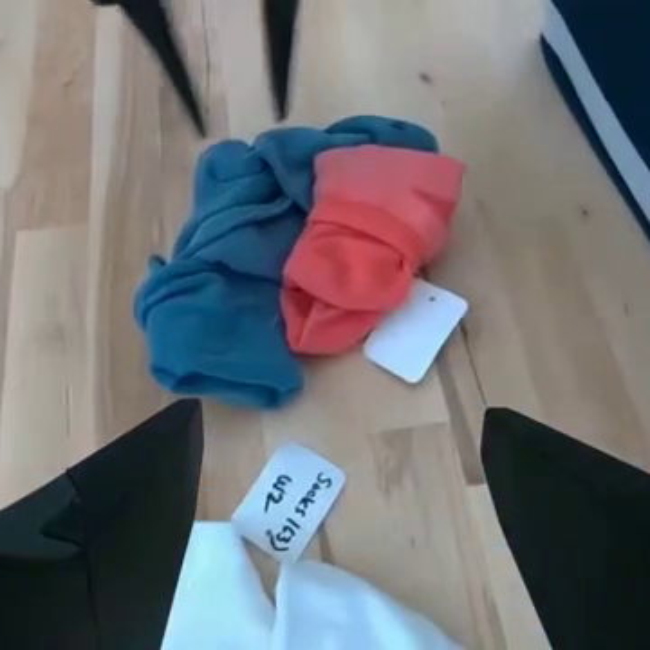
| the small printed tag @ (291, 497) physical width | 3.5 centimeters |
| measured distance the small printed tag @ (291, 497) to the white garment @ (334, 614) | 5.9 centimeters |
